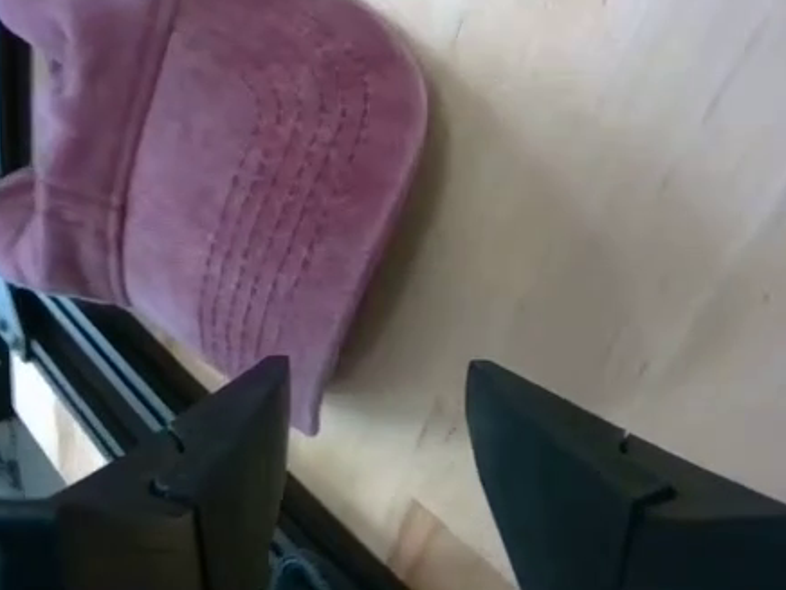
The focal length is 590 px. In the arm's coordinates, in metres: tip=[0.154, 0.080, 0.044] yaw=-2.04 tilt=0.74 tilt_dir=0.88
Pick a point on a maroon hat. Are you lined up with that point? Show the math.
Maroon hat: at (201, 206)
Spot straight below the gripper: (502, 322)
Gap right in the picture ~ -0.067 m
Gap up in the picture ~ 0.030 m
Picture right, in the arm's axes = (cos(yaw), sin(yaw)) = (cos(-2.04), sin(-2.04)) = (-0.452, -0.892)
Picture up, in the arm's axes = (-sin(yaw), cos(yaw)) = (0.892, -0.452)
Move = gap right * picture right + gap up * picture up = -0.067 * (-0.452, -0.892) + 0.030 * (0.892, -0.452) = (0.057, 0.046) m
Target = tip + move = (0.154, 0.080) + (0.057, 0.046) = (0.211, 0.126) m
Distance to move = sqrt(0.057**2 + 0.046**2) = 0.073 m
Lined up (within 0.02 m)? 0.073 >= 0.02, so no
